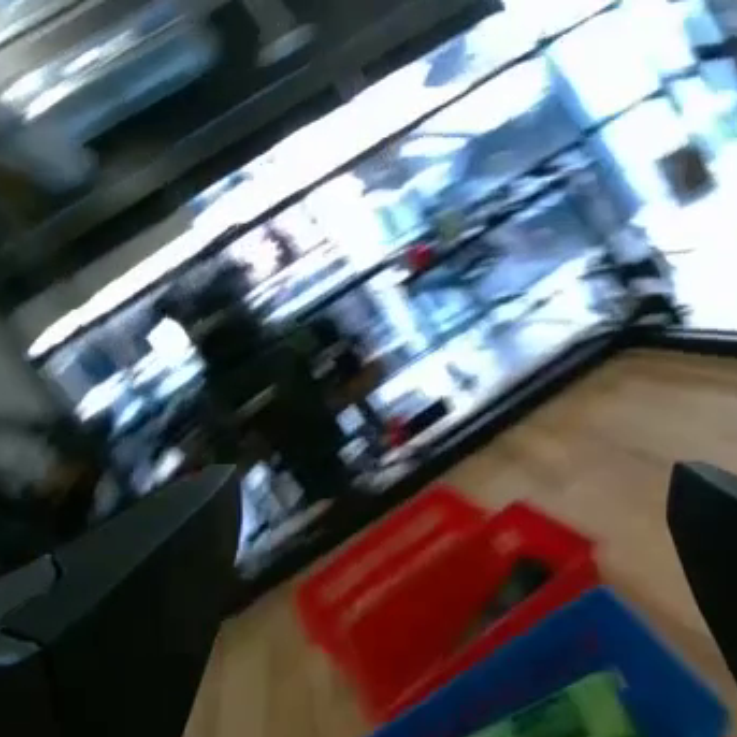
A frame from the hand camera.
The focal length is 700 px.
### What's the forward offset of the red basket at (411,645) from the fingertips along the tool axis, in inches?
Around 10.7 in

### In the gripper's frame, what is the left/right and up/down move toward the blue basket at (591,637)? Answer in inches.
3.2 in right and 7.2 in down

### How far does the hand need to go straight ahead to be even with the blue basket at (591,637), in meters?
Around 0.182 m

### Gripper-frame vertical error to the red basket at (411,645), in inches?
10.4 in down

